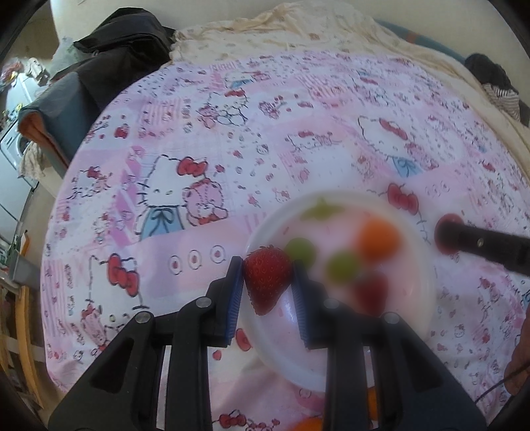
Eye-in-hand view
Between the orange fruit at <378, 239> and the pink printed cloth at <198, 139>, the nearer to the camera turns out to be the orange fruit.
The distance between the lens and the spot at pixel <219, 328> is 6.6 centimetres.
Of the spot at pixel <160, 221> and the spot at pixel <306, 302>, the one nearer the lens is the spot at pixel <306, 302>.
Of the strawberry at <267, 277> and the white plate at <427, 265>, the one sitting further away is the white plate.
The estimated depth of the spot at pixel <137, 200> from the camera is 21.1 centimetres.
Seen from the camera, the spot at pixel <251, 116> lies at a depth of 30.9 centimetres.
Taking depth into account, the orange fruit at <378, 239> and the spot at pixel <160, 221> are 21.5 centimetres apart.
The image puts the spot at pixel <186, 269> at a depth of 17.7 centimetres.
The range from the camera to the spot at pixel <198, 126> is 28.9 centimetres.
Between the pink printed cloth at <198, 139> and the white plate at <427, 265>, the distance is 33.3 centimetres.
